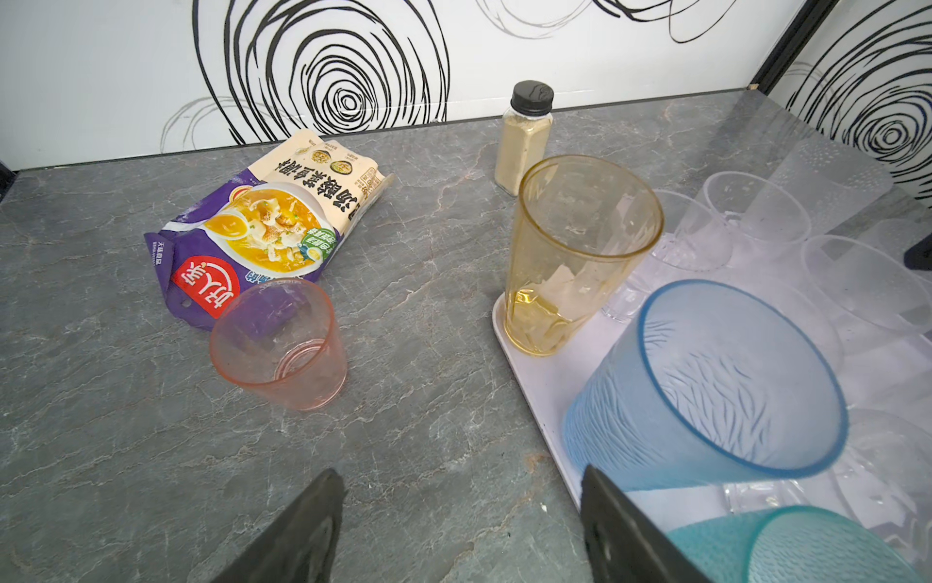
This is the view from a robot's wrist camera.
> Give the lateral move that would center the gripper on the short pink tumbler. Measure in millimeters. A rough figure will do.
Close to 140 millimetres left.
> Along the approach direction, how far must the gripper still advance to reach the short pink tumbler? Measure in millimeters. A rough figure will do.
The short pink tumbler: 177 millimetres.
> sideways and vertical correction to aim the gripper at the soup packet? Measure in millimeters. A rough figure will do.
I'd say 190 millimetres left and 0 millimetres up.
> The soup packet: still ahead of the fingertips after they advance 150 millimetres in the direction they face?
yes
